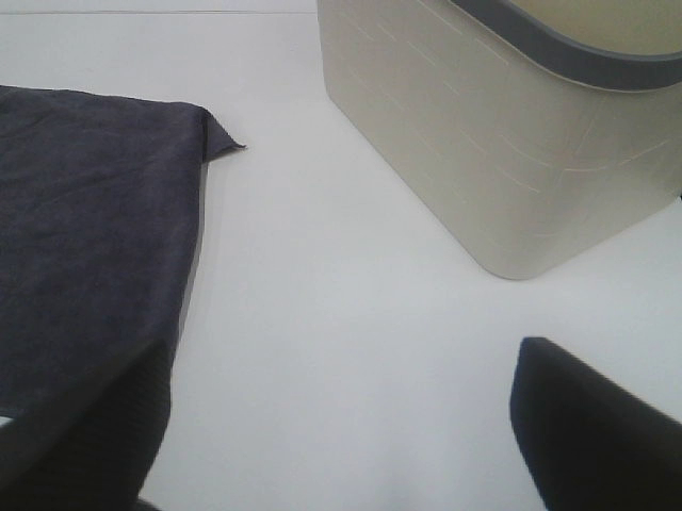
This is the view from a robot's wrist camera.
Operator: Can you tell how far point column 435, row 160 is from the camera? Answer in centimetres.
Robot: roughly 42.5 centimetres
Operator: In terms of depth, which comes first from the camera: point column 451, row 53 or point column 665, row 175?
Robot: point column 451, row 53
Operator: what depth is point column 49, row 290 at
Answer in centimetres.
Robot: roughly 42.5 centimetres
